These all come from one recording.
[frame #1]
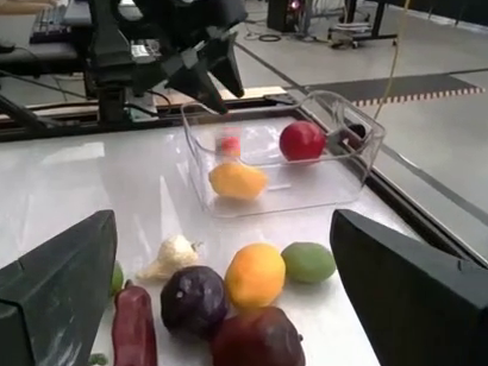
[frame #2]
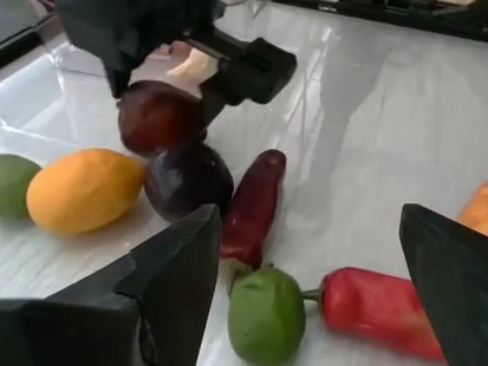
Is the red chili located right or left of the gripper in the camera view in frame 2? right
